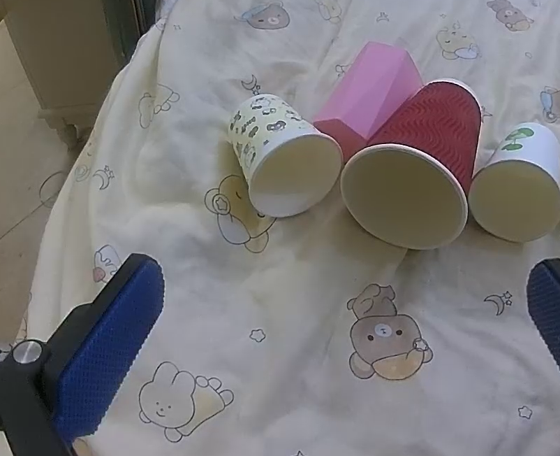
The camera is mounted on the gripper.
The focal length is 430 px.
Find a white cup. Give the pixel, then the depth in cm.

(519, 181), 25.8 cm

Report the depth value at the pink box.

31.9 cm.

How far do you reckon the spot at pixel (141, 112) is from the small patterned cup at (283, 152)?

13.0 cm.

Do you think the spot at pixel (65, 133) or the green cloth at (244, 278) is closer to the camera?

Not visible.

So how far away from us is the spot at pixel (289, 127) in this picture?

27.6 cm.

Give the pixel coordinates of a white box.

No white box in view.

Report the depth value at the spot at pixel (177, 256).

28.1 cm.

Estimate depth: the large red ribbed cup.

24.3 cm.

